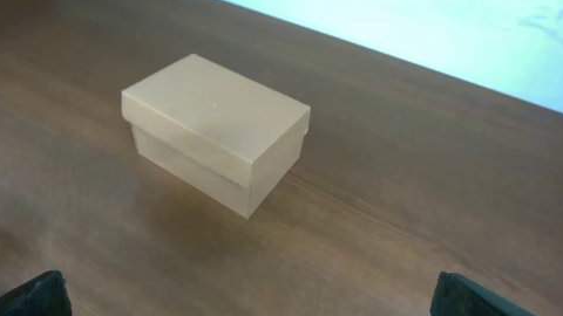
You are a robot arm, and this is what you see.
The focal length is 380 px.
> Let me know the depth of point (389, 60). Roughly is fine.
79 centimetres, roughly.
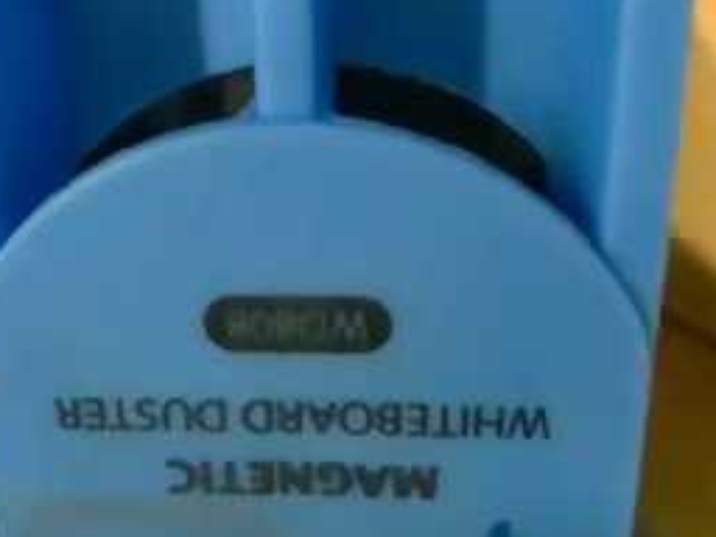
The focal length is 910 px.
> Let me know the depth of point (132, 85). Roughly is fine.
7 centimetres, roughly.
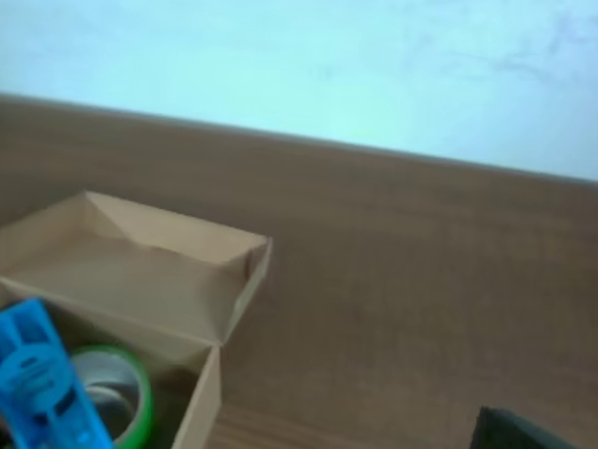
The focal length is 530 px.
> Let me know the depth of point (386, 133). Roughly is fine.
70 centimetres, roughly.
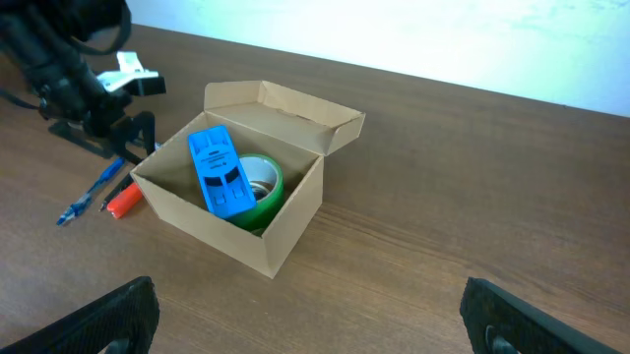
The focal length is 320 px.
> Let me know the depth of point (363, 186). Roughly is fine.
49 centimetres, roughly.
